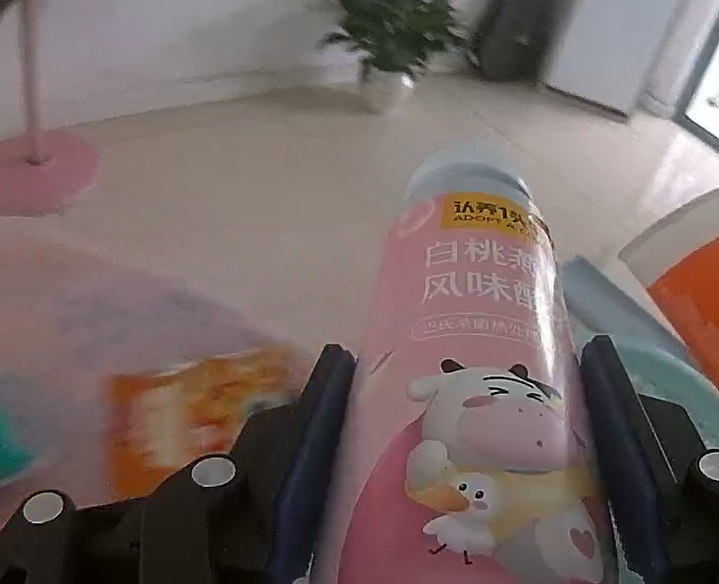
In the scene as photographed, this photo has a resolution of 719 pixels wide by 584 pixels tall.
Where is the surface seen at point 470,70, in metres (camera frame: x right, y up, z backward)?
(0.469, 0.964, -2.438)

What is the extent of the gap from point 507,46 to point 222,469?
102.02 inches

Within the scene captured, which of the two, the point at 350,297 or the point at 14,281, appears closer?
the point at 14,281

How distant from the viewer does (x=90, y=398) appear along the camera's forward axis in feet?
0.903

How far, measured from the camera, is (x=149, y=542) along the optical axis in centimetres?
7.0

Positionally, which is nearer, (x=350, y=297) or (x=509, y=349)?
(x=509, y=349)

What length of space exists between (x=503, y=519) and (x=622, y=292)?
0.973 metres

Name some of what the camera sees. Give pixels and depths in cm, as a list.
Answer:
- pale grey screw cap (471,176): 14.2 cm
- orange snack wrapper (191,411): 28.1 cm
- pinkish glossy table (17,276): 31.0 cm

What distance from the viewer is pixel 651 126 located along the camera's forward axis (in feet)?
8.375

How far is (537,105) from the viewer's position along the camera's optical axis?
238.7 centimetres

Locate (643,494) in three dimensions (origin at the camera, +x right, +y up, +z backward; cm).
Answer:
(3.8, -3.0, -7.4)

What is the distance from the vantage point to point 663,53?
242.0 centimetres

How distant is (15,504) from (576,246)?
1.724 metres

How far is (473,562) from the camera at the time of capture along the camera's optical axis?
0.229 ft

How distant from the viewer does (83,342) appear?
0.295 m

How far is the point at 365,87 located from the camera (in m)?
1.966

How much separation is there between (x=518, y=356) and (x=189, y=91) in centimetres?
189.5

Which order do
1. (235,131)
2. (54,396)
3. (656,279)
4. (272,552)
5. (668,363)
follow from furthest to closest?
(235,131)
(668,363)
(54,396)
(656,279)
(272,552)
